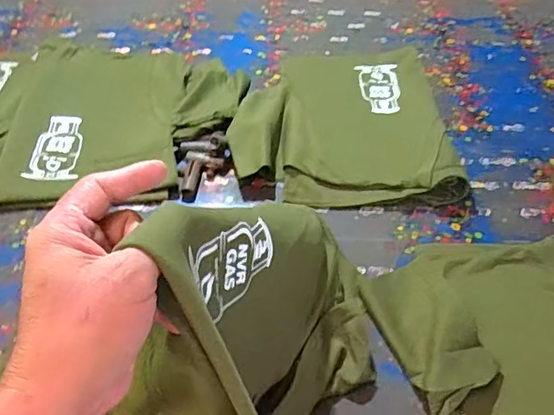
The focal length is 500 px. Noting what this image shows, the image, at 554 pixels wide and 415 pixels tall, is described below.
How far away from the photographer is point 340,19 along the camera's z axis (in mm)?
1007

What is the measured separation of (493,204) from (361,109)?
0.255 metres

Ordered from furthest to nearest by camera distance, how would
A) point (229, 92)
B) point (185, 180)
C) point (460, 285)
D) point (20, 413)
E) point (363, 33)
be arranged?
point (363, 33)
point (229, 92)
point (185, 180)
point (460, 285)
point (20, 413)

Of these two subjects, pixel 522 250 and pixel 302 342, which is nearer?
pixel 302 342

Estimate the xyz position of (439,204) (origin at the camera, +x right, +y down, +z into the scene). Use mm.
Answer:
(225, -5, 693)

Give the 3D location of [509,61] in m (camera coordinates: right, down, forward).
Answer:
(0.426, -0.268, 0.917)

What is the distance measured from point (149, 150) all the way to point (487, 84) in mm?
591

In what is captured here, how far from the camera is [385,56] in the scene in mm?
909

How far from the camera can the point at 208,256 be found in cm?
34.2

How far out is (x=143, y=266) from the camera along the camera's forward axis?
0.272 metres

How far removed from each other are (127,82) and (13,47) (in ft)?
0.865

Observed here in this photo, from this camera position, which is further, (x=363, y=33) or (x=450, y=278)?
(x=363, y=33)

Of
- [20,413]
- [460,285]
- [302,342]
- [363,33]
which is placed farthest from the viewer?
[363,33]

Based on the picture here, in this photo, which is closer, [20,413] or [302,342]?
[20,413]

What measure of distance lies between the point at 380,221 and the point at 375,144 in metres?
0.138

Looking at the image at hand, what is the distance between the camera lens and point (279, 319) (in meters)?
0.499

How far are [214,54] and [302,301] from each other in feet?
1.855

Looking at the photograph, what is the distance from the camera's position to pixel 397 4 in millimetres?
1038

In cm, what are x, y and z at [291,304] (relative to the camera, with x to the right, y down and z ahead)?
(1.5, 10.0, 51.4)

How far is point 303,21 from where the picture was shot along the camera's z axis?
99.9cm

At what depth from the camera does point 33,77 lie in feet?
2.735

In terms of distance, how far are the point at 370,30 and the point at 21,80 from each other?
64.5 cm

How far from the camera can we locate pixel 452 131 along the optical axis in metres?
0.798
